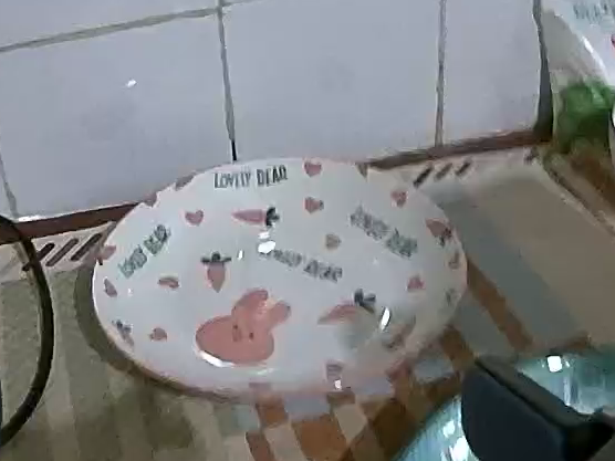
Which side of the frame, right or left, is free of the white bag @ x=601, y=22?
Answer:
left
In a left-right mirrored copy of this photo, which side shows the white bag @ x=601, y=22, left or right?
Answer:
left
